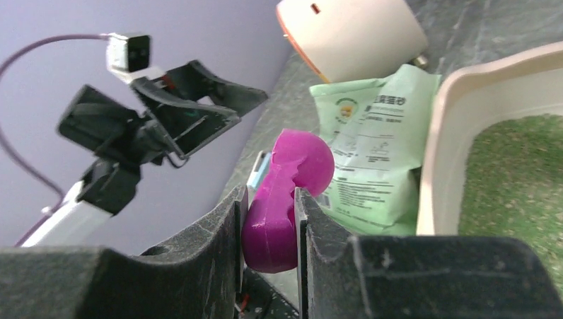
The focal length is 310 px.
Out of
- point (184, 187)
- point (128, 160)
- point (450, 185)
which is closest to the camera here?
point (128, 160)

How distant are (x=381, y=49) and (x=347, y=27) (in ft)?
0.23

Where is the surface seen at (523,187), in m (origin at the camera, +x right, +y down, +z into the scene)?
(0.316, 0.036, 0.393)

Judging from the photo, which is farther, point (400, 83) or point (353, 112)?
point (353, 112)

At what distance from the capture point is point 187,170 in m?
0.87

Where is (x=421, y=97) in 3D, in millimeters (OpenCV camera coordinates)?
(188, -84, 408)

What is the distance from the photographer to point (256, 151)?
88.3 cm

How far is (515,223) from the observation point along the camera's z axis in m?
0.39

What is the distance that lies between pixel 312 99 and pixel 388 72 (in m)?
0.26

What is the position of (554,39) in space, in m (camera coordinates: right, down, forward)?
(0.406, -0.179, 0.444)

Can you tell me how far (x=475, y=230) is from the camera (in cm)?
41.5

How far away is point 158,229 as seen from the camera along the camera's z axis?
85.4 centimetres

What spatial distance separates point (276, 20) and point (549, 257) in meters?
0.86

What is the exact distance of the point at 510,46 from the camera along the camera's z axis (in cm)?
48.6

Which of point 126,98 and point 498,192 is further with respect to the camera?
point 126,98

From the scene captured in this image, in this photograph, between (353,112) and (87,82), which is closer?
(353,112)

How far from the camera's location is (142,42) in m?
0.36

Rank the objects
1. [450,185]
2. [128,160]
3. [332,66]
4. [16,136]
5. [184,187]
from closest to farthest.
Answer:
1. [128,160]
2. [450,185]
3. [332,66]
4. [16,136]
5. [184,187]

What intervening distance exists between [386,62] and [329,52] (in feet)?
0.36

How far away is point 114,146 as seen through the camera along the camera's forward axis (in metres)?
0.39

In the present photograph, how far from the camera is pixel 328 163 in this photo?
0.21 metres

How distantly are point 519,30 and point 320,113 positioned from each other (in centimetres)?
34.8

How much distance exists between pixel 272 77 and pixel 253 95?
0.60 meters
